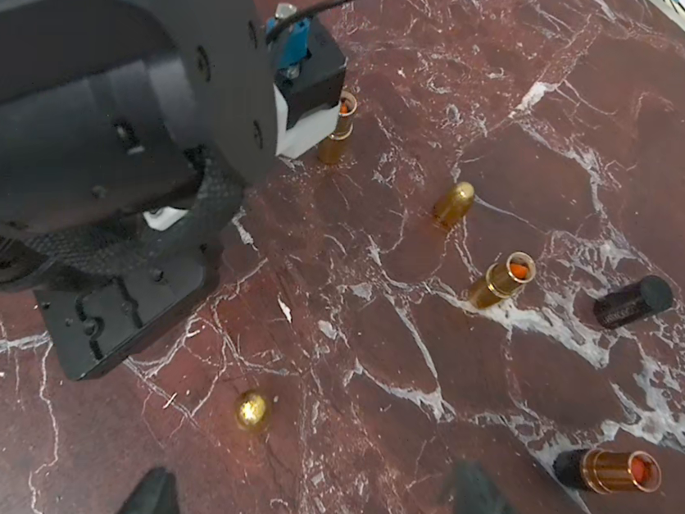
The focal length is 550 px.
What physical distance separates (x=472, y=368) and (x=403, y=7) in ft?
0.859

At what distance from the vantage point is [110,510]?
0.295 meters

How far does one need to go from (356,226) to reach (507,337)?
114 mm

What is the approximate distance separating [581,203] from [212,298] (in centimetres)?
26.2

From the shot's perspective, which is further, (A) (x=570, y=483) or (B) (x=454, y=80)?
(B) (x=454, y=80)

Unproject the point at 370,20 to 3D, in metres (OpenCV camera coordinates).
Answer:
(0.022, -0.175, 0.419)

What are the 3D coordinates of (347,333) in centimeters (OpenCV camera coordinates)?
(0.2, 4.1, 34.3)

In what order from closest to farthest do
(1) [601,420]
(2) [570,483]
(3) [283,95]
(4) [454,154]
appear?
(3) [283,95] < (2) [570,483] < (1) [601,420] < (4) [454,154]

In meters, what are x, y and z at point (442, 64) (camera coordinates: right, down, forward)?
(0.076, -0.140, 0.417)

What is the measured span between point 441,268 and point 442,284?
1.0 centimetres

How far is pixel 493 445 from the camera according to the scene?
1.113 feet

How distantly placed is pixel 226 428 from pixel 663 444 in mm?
259

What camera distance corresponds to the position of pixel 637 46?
1.490 ft

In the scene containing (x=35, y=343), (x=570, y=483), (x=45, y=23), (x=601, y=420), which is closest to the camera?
(x=45, y=23)

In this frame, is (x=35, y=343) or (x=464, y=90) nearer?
(x=35, y=343)

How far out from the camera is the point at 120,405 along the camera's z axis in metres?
0.309

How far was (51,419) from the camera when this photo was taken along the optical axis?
30.1 cm

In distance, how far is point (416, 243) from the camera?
14.50 inches

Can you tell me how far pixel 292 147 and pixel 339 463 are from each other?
7.01 inches

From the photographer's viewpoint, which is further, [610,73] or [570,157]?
[610,73]

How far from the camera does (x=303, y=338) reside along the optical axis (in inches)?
13.30

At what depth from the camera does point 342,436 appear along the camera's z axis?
326mm

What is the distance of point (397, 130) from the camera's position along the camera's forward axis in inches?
15.44
